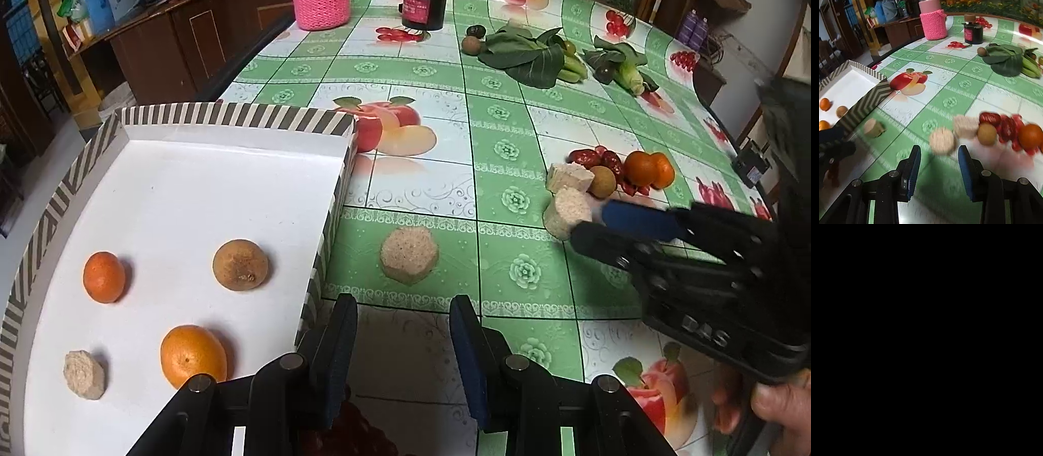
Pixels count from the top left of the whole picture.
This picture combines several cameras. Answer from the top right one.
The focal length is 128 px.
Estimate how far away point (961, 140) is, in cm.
15.1
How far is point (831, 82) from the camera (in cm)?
26.8
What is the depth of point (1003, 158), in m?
0.128
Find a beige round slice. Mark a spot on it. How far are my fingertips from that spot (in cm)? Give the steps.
Where the fingertips would meet: at (938, 152), depth ≈ 12.9 cm
Beige round slice: at (942, 140), depth ≈ 13.5 cm
Ahead = object depth − fingertip depth = 13.5 − 12.9 = 0.6 cm
Right of the fingertips ≈ 0.4 cm
Down from the fingertips ≈ -1.1 cm
Straight-line distance = √(ahead² + right² + down²) = √(0.6² + 0.4² + (-1.1)²) = 1.3 cm
